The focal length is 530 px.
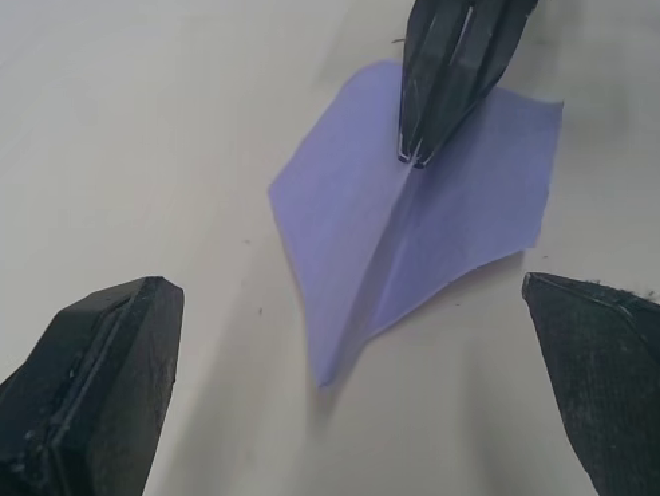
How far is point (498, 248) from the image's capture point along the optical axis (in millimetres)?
172

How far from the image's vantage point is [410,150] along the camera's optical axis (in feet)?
0.514

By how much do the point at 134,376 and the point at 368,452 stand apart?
9.5 centimetres

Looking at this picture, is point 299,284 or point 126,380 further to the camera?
point 299,284

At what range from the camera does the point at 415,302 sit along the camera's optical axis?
6.67 inches

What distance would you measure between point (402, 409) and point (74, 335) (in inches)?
4.27

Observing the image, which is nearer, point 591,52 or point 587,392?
point 587,392

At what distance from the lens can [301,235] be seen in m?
0.191

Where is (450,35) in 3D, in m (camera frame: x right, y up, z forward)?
(0.035, 0.063, 0.157)

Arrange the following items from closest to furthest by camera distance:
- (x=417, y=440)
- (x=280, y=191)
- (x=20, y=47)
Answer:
(x=417, y=440), (x=280, y=191), (x=20, y=47)

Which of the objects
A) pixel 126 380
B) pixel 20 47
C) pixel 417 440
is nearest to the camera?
pixel 126 380

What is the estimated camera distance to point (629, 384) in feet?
0.238

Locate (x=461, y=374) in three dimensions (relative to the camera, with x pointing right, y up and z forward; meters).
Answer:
(0.038, -0.037, 0.156)

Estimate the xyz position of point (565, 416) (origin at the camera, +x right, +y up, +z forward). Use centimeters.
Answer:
(3.9, -2.8, 8.9)

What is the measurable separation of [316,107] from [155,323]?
16.8cm

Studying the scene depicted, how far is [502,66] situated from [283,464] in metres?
0.132

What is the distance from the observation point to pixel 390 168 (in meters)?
0.194

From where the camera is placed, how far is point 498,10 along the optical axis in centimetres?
15.4

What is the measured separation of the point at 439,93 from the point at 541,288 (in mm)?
80

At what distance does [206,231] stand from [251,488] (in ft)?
0.318

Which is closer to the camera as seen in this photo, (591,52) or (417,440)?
(417,440)

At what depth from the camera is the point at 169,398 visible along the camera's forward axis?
0.092 m

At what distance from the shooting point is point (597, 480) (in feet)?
0.263
